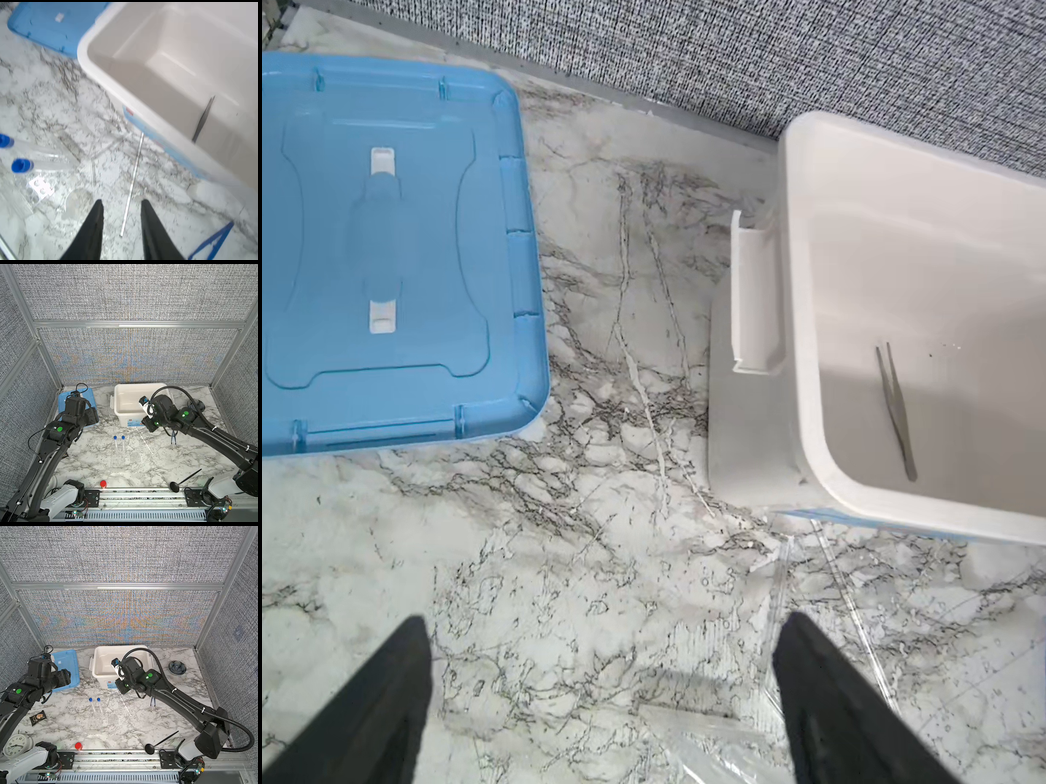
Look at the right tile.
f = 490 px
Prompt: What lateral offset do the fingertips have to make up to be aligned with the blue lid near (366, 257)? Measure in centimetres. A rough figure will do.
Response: Left by 18 centimetres.

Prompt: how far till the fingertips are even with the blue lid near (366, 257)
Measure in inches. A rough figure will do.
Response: Approx. 13 inches.

